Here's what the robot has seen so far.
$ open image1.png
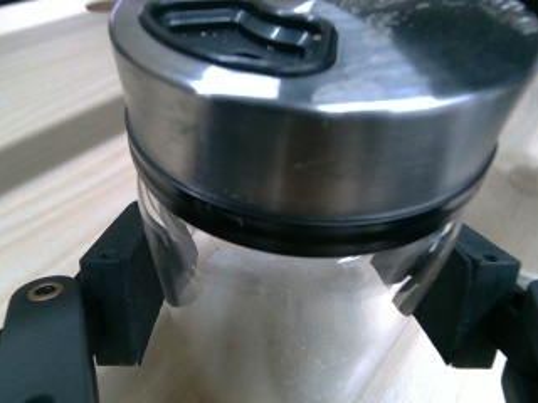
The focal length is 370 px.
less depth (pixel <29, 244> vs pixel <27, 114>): pixel <29, 244>
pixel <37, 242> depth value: 0.174 meters
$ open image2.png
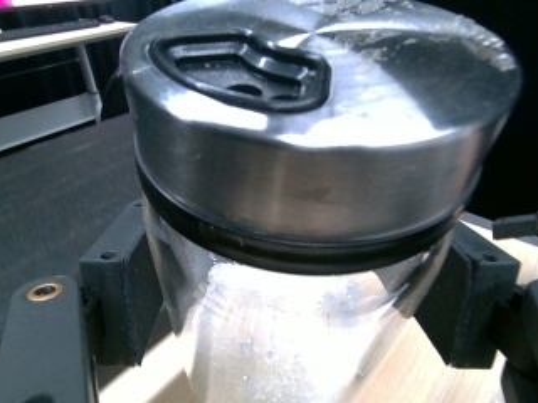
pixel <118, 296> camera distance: 0.072 meters
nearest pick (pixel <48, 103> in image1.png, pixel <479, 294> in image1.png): pixel <479, 294> in image1.png
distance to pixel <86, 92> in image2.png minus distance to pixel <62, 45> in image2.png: 0.285 meters
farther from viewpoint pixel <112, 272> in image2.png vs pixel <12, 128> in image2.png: pixel <12, 128> in image2.png
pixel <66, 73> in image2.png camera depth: 1.720 meters
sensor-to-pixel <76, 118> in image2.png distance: 1.783 meters
